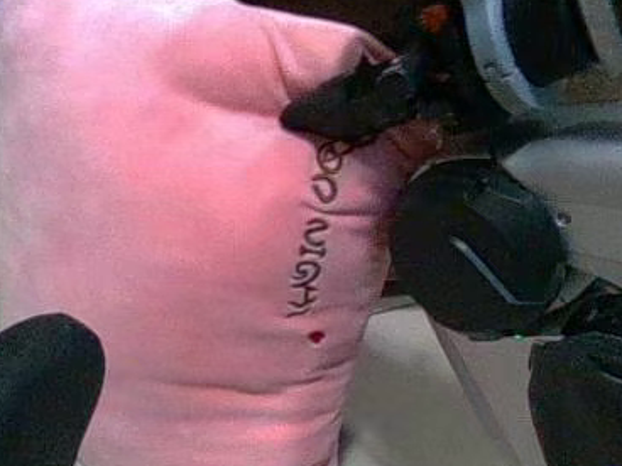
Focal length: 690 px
The point at 420,237 closer than 200 millimeters to the lens?

No.

The point at 2,76 closer than 200 millimeters to the lens?

No.

The point at 193,61 closer than 700 millimeters to the lens?

Yes.

The point at 245,135 closer than 700 millimeters to the lens?

Yes.

